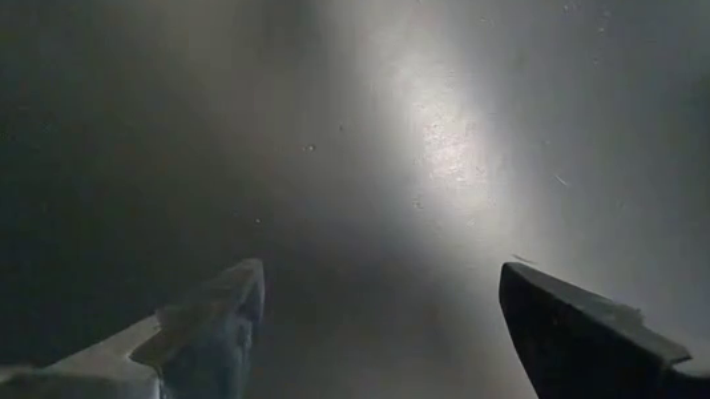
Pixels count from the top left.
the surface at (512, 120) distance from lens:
20 cm.
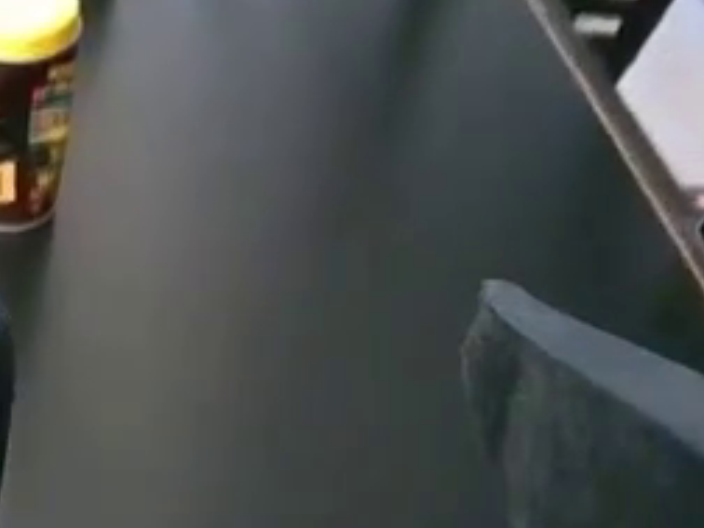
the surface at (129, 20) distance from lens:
51 cm.
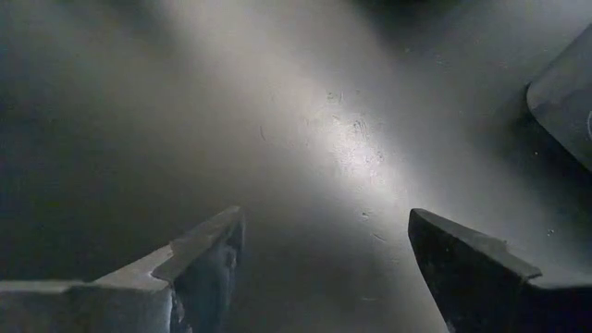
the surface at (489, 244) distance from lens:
7 cm.
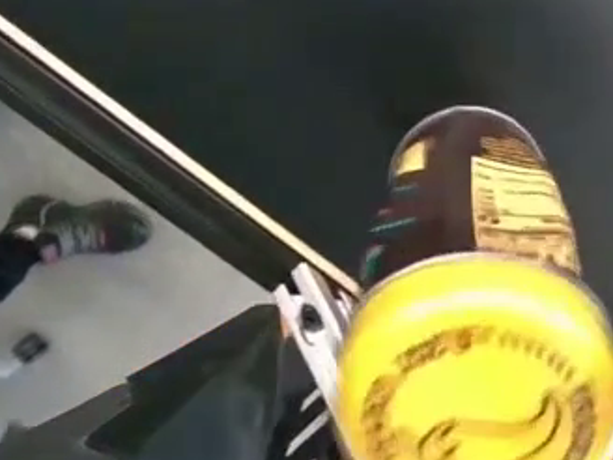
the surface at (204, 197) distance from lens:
23 cm.
